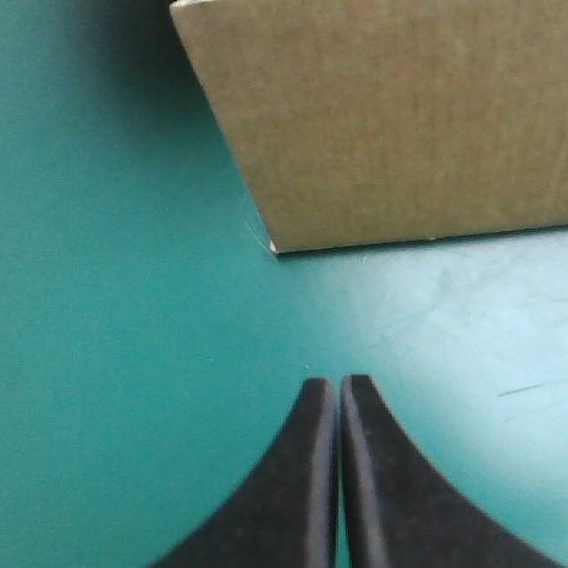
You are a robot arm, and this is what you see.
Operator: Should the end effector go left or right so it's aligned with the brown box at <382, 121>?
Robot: Right, as far as I can tell.
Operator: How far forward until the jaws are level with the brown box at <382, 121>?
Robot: Around 0.051 m to go.
